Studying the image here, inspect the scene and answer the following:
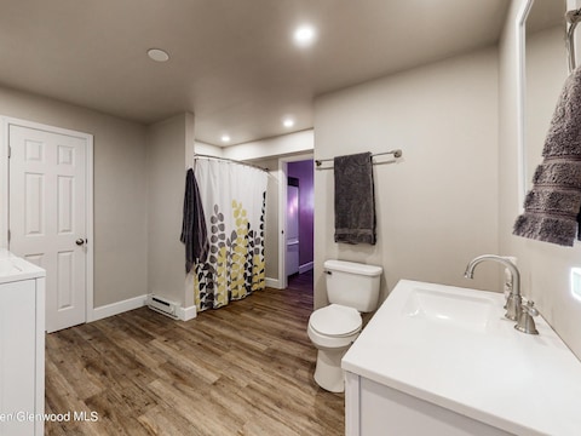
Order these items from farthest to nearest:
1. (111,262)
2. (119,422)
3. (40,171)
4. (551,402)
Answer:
1. (111,262)
2. (40,171)
3. (119,422)
4. (551,402)

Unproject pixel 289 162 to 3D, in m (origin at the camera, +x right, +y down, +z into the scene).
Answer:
(-0.05, -0.92, 4.45)

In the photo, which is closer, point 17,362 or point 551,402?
point 551,402

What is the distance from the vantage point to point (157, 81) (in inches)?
83.1

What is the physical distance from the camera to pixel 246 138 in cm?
385

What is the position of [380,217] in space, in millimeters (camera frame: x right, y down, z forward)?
(692, -6, 2192)

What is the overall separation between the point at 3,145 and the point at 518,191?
11.8 ft

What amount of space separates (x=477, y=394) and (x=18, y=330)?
177 centimetres

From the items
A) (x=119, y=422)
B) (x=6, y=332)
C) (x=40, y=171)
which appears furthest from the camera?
(x=40, y=171)

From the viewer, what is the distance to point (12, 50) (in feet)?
5.20

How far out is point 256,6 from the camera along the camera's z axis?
1.40 meters

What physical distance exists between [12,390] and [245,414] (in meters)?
1.17

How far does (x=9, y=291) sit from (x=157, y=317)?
6.05ft

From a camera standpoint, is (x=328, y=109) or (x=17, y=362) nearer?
(x=17, y=362)

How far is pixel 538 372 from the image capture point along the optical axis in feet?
2.51

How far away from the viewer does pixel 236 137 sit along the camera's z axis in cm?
377

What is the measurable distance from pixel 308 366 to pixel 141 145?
2.97 m

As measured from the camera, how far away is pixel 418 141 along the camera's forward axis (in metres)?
2.05

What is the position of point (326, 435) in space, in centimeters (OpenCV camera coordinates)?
(18, 115, 143)

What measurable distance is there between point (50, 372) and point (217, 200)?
7.01ft

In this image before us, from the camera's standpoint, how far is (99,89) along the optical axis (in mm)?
2158

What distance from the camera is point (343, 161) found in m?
2.25

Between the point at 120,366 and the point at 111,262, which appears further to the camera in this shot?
the point at 111,262
